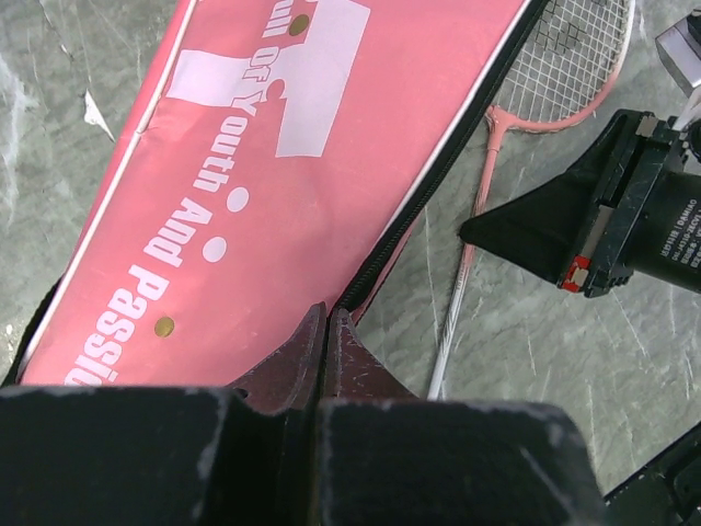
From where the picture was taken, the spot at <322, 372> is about 96 mm away.
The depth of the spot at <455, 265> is 313 mm.
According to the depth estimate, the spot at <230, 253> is 182 mm from the camera.
